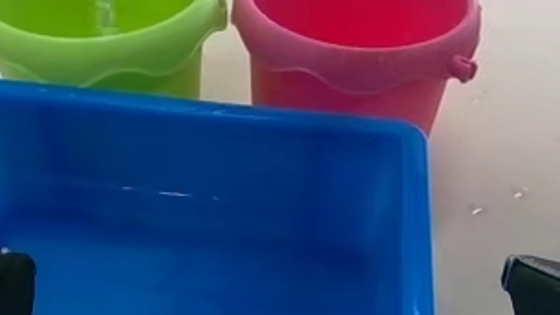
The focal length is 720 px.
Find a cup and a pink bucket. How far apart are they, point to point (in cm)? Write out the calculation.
Cup: pixel (50, 48), depth ~ 29.8 cm
Pink bucket: pixel (352, 30), depth ~ 38.3 cm
Offset in the image plane ~ 14.1 cm
Depth offset = 38.3 - 29.8 = 8.5 cm
Total distance = sqrt(offset in the image plane**2 + depth offset**2) = sqrt(14.1**2 + 8.5**2) = 16.5 cm
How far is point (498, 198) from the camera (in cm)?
37.3
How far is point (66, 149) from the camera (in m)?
0.309
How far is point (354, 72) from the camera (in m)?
0.302
